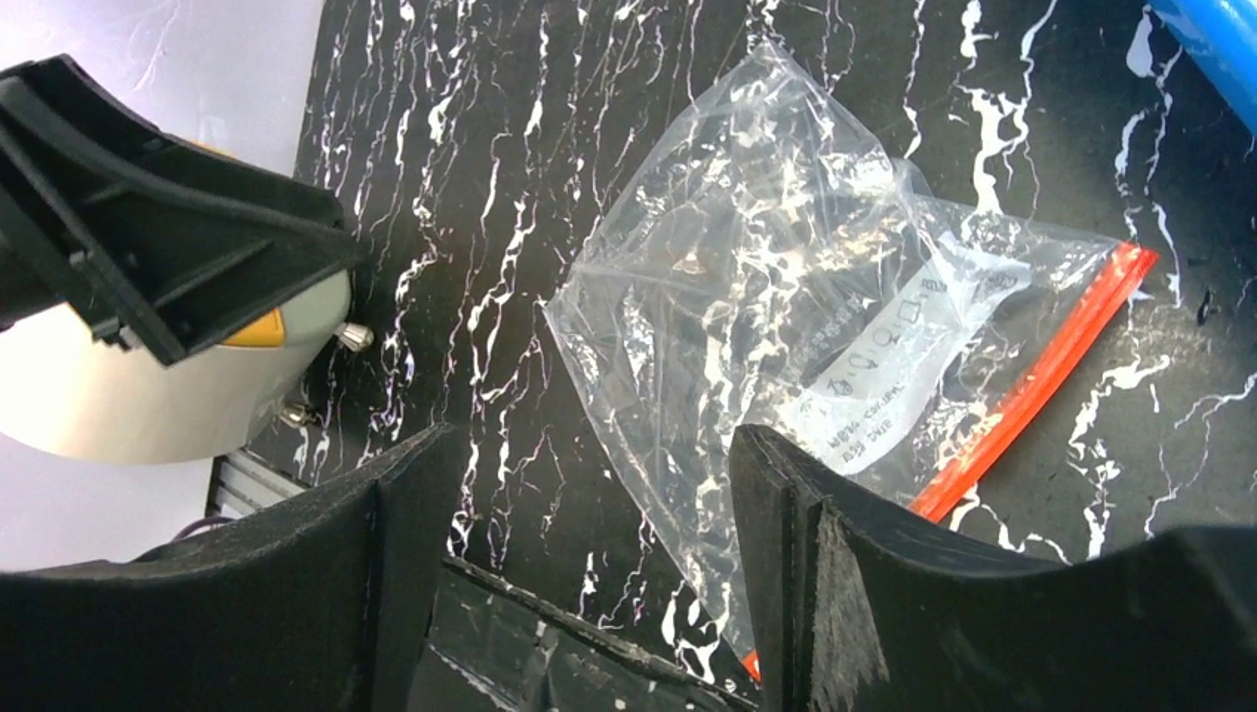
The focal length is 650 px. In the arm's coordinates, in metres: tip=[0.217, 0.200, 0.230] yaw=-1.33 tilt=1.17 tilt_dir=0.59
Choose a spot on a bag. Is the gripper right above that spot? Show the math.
Bag: pixel (792, 297)
Going straight down, the gripper lands at: (875, 453)
Error right in the picture ≈ -0.039 m
Error up in the picture ≈ 0.086 m
Picture right, in the arm's axes = (cos(yaw), sin(yaw)) = (cos(-1.33), sin(-1.33)) = (0.238, -0.971)
Picture up, in the arm's axes = (-sin(yaw), cos(yaw)) = (0.971, 0.238)
Move = error right × picture right + error up × picture up = -0.039 × (0.238, -0.971) + 0.086 × (0.971, 0.238) = (0.074, 0.058) m
Goal = tip + move = (0.217, 0.200) + (0.074, 0.058) = (0.291, 0.258) m
Length of the move = √(0.074² + 0.058²) = 0.094 m
Lined up (within 0.02 m)? 0.094 ≥ 0.02, so no
